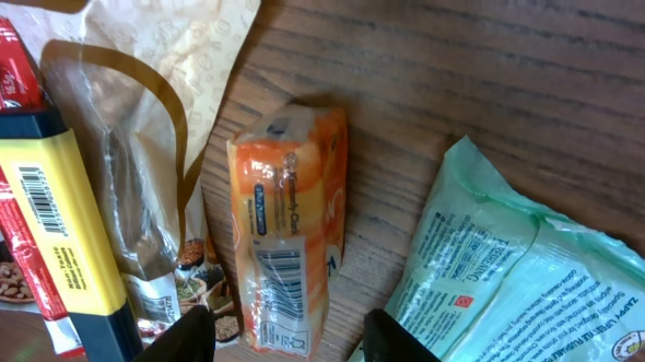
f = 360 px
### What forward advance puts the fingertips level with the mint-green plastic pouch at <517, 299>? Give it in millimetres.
16 millimetres

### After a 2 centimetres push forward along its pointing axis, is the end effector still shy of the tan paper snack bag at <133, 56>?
yep

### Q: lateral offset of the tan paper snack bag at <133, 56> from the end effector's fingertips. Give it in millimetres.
left: 50 millimetres

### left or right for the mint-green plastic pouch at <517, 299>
right

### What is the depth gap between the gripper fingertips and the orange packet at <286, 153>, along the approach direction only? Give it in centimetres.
1.4 centimetres

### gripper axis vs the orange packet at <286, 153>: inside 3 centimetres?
nope

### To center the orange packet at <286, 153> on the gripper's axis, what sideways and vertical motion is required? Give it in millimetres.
left: 1 millimetre, then up: 44 millimetres

